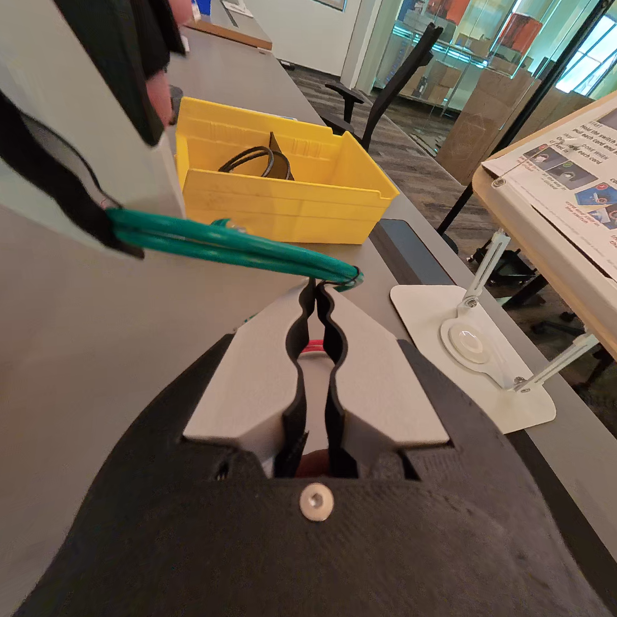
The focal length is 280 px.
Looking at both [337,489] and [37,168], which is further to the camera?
[37,168]

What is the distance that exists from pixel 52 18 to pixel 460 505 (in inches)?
5.37

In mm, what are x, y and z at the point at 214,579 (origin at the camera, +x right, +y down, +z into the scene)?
(-14, 40, 41)

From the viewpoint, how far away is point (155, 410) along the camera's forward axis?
7.1 cm

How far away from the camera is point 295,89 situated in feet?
3.776

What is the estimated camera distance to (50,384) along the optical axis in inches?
9.07

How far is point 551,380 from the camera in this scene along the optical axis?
14.92 inches

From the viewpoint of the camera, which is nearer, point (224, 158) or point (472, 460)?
point (472, 460)

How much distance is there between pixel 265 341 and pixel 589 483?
419 millimetres

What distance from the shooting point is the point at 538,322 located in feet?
5.633

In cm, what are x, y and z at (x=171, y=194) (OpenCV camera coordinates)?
(-5.3, -4.4, 10.9)

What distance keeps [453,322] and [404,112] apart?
517.9 cm

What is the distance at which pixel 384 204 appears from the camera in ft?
1.331

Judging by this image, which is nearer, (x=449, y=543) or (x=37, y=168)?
(x=449, y=543)

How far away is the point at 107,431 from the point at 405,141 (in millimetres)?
4093

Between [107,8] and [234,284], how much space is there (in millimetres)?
287

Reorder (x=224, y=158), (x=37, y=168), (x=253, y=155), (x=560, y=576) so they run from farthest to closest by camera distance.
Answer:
1. (x=224, y=158)
2. (x=253, y=155)
3. (x=37, y=168)
4. (x=560, y=576)

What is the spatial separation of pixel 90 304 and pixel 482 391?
447mm

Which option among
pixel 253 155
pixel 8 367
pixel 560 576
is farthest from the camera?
pixel 253 155

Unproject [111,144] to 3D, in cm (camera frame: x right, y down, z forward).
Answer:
(-6.3, -5.2, 9.1)

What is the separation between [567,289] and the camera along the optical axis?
227 mm

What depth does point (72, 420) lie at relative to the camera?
219 millimetres

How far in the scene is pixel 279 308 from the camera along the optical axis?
11.0 cm
